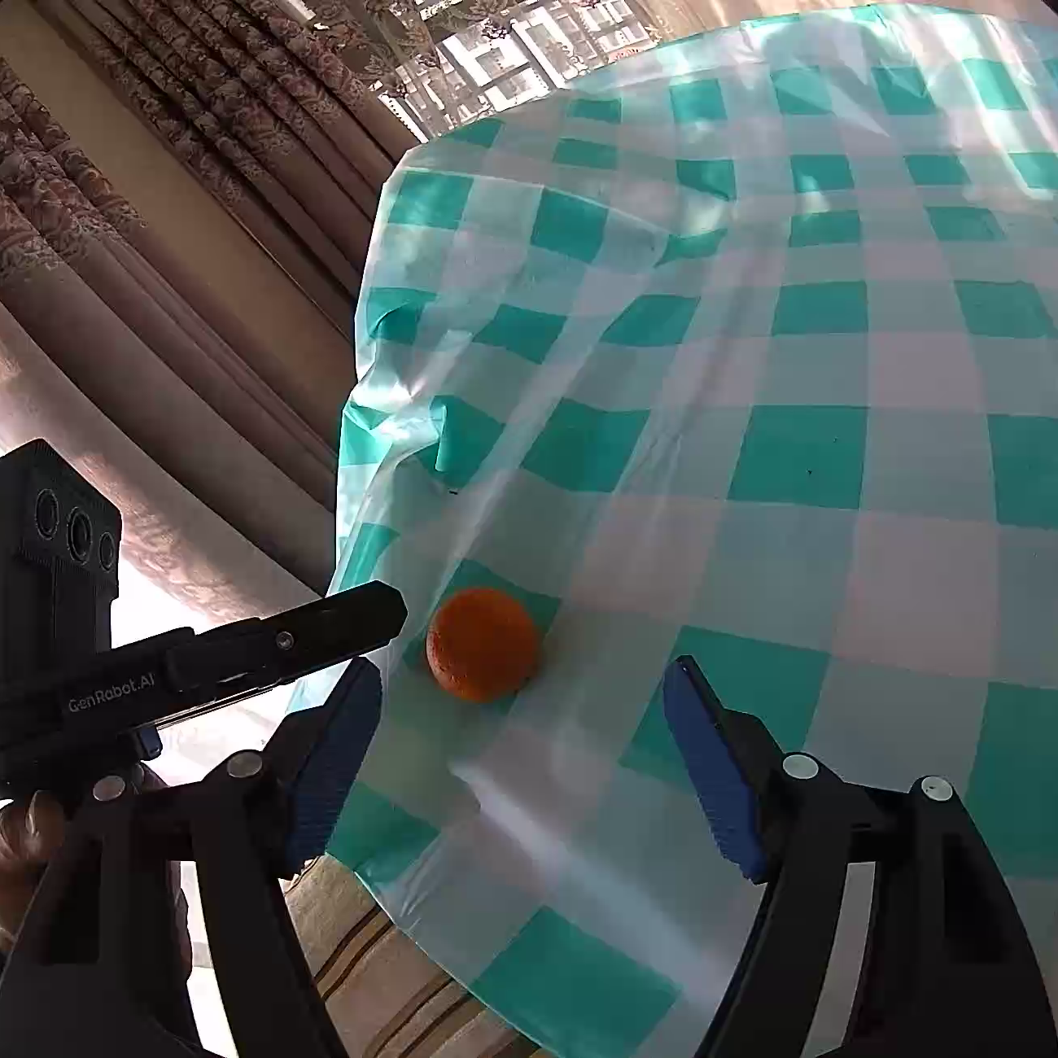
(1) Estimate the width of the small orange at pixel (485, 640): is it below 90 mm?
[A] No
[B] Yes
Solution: [B] Yes
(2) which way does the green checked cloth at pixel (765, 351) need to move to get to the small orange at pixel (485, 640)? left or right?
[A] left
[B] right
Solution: [A] left
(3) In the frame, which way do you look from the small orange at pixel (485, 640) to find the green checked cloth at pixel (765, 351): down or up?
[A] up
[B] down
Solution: [A] up
